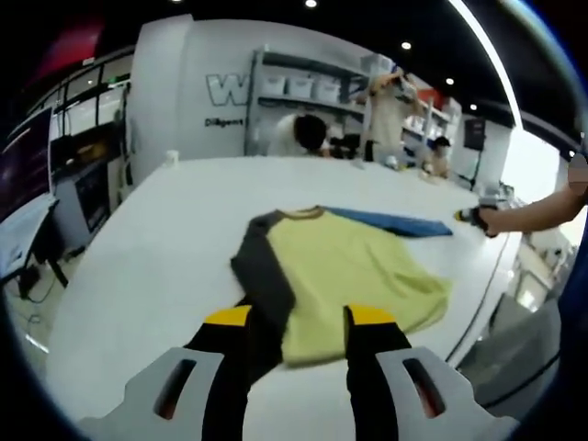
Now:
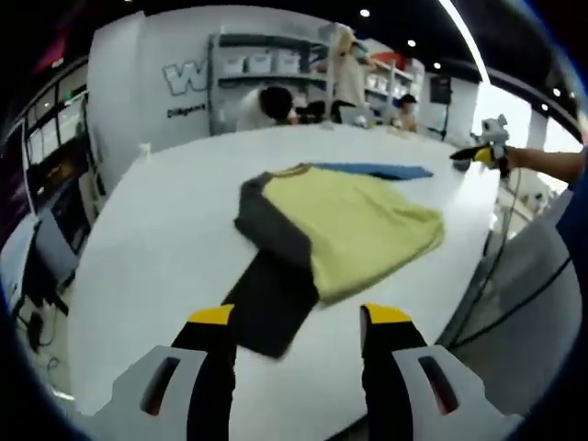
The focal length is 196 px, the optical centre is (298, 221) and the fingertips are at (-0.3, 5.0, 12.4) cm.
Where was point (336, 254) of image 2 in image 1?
[319, 318]
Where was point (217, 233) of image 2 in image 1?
[211, 268]
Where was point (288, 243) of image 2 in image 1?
[273, 297]
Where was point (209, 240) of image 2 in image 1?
[202, 271]
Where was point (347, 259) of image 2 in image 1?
[328, 326]
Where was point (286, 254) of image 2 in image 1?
[266, 308]
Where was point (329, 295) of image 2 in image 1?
[294, 359]
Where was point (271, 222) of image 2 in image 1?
[264, 270]
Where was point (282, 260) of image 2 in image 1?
[262, 313]
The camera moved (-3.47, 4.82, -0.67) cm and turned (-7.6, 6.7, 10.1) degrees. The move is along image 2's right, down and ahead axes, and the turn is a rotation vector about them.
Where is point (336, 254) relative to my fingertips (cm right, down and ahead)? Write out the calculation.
Same point in image 1: (319, 318)
Lens distortion: too large to triangulate
Depth by eye ~ 25.6 cm
Right of the camera = (x - centre x) * depth / focal length = (336 - 298) * 25.6 / 196 = 5.0 cm
Down from the camera = (y - centre y) * depth / focal length = (254 - 221) * 25.6 / 196 = 4.3 cm
From the fingertips = (right, down, depth) - fingertips = (5.0, 4.3, 25.6) - (-0.3, 5.0, 12.4) = (5.3, -0.7, 13.2) cm
Between the fingers? no
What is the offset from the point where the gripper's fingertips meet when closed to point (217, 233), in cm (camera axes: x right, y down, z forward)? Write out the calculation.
Same point in image 1: (211, 268)
Lens distortion: too large to triangulate
Depth by eye ~ 29.7 cm
Right of the camera ~ -13.2 cm
Down from the camera ~ 2.0 cm
From the fingertips = (right, down, depth) - fingertips = (-13.2, 2.0, 29.7) - (-0.3, 5.0, 12.4) = (-12.9, -3.0, 17.3) cm
Between the fingers? no
